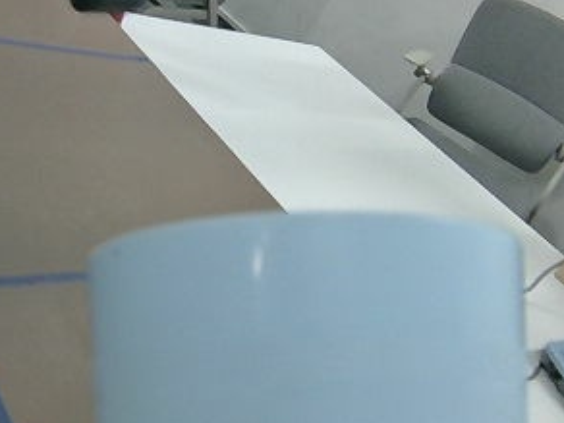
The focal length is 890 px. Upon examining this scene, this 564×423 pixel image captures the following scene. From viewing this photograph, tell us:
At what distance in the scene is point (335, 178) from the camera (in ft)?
4.40

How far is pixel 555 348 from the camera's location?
1131 mm

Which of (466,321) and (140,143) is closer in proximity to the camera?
(466,321)

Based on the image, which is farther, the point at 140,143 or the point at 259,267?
the point at 140,143

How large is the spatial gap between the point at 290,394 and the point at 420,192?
4.432 feet

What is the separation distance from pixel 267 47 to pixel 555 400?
0.91m

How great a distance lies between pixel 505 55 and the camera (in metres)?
2.73

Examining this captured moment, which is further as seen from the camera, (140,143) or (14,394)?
(140,143)

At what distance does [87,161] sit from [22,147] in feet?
0.21

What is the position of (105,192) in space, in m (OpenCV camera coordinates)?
(-0.164, -0.018, 0.820)

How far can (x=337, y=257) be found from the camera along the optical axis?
111 mm

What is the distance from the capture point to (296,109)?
1.51 metres

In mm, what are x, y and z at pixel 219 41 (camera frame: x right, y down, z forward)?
(-116, -314, 1630)

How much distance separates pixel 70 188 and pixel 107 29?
1.360ft

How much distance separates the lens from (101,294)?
12.6 centimetres

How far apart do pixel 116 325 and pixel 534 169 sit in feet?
8.85

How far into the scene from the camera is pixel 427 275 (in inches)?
4.55

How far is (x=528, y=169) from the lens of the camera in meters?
2.71

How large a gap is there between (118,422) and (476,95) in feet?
8.85

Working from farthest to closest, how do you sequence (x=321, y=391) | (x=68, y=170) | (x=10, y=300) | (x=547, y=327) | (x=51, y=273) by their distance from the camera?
(x=547, y=327) > (x=68, y=170) > (x=51, y=273) > (x=10, y=300) > (x=321, y=391)

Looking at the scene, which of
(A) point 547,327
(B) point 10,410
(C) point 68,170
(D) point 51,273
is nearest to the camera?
(B) point 10,410

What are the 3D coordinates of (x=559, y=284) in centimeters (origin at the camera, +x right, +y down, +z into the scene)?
(41.0, 10.8, 135.9)

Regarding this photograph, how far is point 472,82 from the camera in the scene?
8.982 ft
